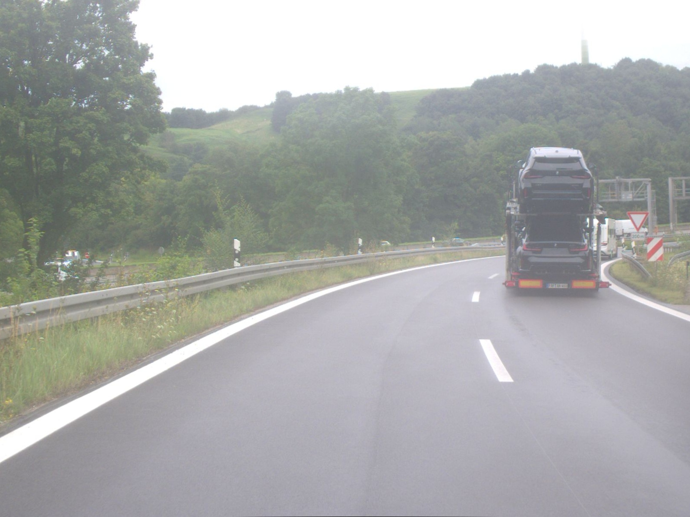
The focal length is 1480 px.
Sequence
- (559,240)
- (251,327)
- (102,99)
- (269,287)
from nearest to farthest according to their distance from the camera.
(251,327)
(269,287)
(559,240)
(102,99)

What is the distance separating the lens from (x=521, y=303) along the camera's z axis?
3541 centimetres

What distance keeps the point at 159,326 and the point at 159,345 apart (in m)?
1.14

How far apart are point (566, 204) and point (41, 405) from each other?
24327 millimetres

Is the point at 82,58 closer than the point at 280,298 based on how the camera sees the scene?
No

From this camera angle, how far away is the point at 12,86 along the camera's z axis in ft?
120

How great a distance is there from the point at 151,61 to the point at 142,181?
3.13 m

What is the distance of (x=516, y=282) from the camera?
35.5 metres

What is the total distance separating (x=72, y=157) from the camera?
127ft

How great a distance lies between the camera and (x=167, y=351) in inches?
729

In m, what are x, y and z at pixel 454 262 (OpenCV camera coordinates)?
(5.37, 0.18, 72.26)

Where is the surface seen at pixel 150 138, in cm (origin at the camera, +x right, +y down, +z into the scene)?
(-497, -305, 3789)

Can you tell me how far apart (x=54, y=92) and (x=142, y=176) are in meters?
3.28

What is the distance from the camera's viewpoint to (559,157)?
115 feet

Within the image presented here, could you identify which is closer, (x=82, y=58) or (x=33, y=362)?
(x=33, y=362)

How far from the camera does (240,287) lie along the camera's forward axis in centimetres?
3042

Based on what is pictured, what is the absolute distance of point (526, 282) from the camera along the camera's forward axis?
35.3 m

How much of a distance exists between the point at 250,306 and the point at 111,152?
35.5ft

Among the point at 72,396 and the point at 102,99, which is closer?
the point at 72,396

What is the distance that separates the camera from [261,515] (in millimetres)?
7907

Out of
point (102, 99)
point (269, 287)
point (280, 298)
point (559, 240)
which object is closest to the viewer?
point (280, 298)

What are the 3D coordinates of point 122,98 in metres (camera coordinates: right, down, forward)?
(-5.54, -3.97, 36.81)

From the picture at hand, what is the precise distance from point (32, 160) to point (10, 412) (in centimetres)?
2470
